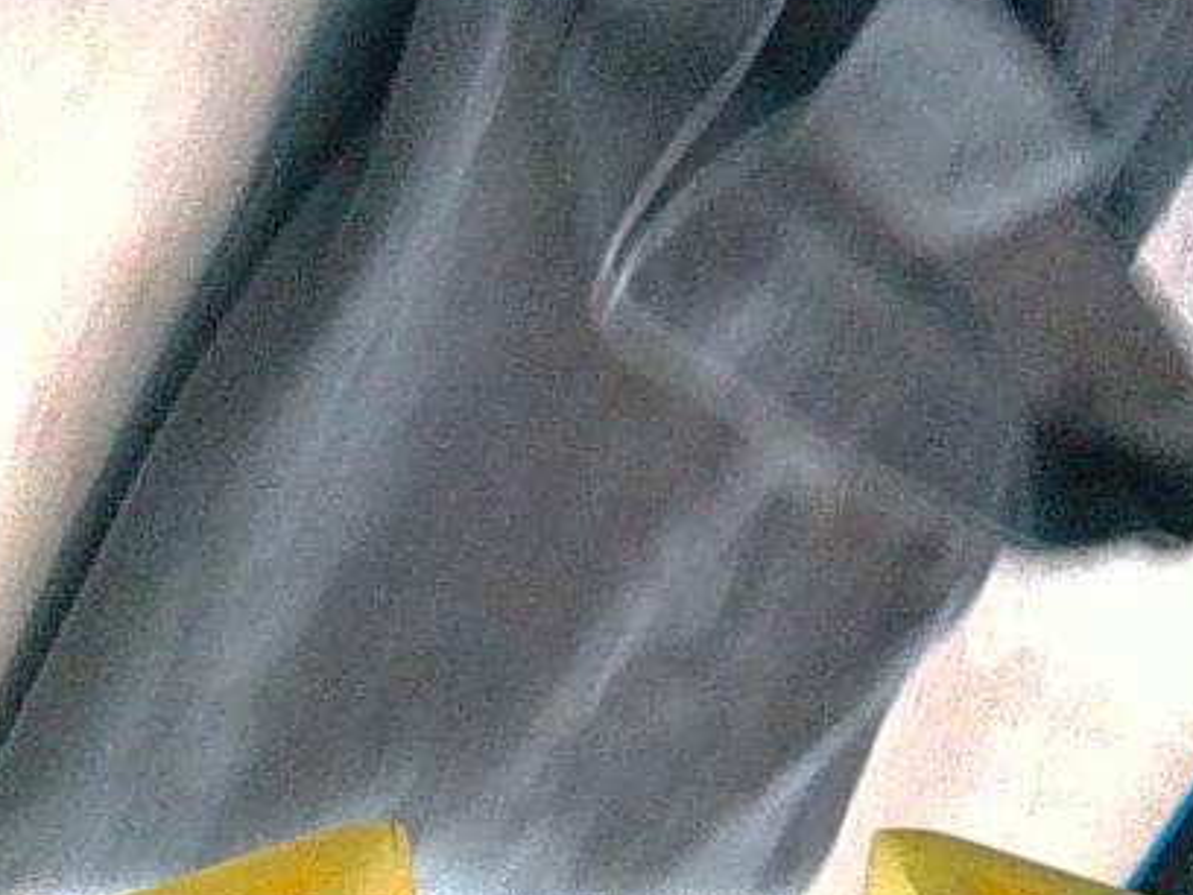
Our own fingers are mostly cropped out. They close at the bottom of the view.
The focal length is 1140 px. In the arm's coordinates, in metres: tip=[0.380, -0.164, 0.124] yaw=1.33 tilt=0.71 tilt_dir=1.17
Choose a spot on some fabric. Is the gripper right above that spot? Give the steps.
Fabric: pixel (644, 393)
Where the gripper would land: (173, 408)
Gap right in the image ~ 0.077 m
Gap up in the image ~ -0.021 m
Image right, in the arm's axes = (cos(yaw), sin(yaw)) = (cos(1.33), sin(1.33)) = (0.238, 0.971)
Image up, in the arm's axes = (-sin(yaw), cos(yaw)) = (-0.971, 0.238)
Move = gap right * image right + gap up * image up = 0.077 * (0.238, 0.971) + (-0.021) * (-0.971, 0.238) = (0.039, 0.070) m
Goal = tip + move = (0.380, -0.164) + (0.039, 0.070) = (0.419, -0.094) m
Distance to move = sqrt(0.039**2 + 0.070**2) = 0.080 m
Lined up (within 0.02 m)? 0.080 >= 0.02, so no
